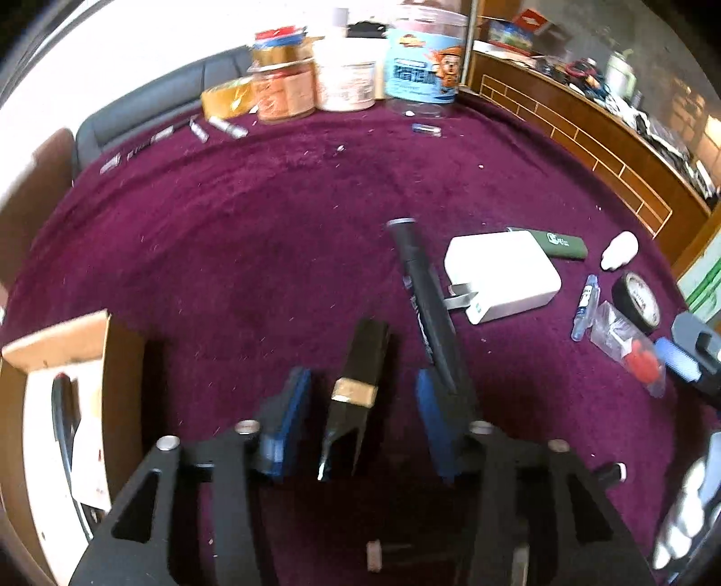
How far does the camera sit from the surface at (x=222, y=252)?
roughly 6.6 in
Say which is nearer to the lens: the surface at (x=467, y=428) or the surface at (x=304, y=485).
the surface at (x=467, y=428)
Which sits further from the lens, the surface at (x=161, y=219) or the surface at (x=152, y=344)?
the surface at (x=161, y=219)
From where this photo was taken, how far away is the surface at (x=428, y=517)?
roughly 3.6 in
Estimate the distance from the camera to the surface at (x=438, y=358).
roughly 4.7 in
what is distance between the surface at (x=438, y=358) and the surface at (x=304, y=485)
roughly 3.2 in
